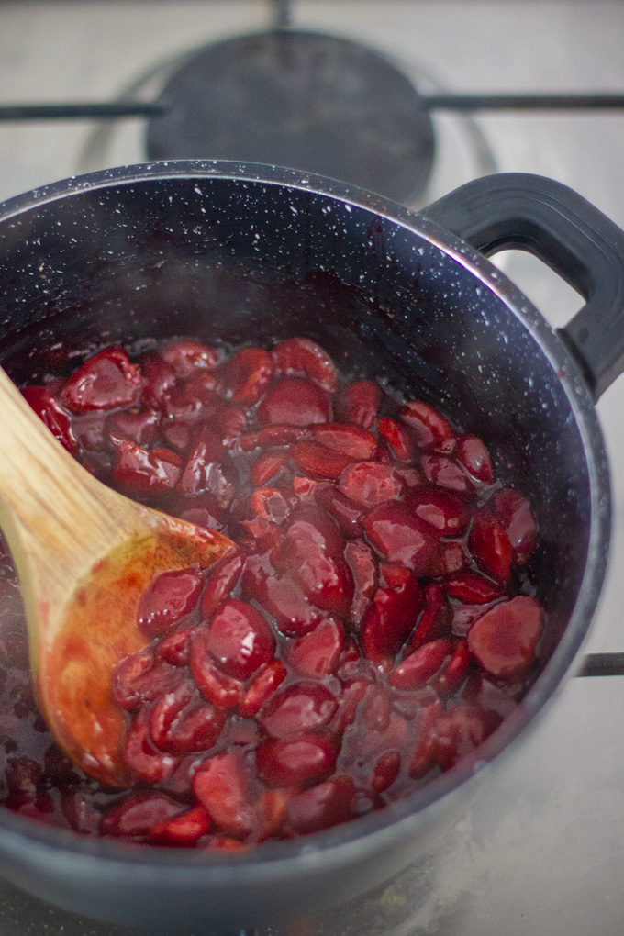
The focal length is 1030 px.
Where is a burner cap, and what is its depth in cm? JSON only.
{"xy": [298, 112], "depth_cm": 36.3}
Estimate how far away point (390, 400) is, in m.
0.318
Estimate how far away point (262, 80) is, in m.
0.370
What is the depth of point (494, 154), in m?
0.377
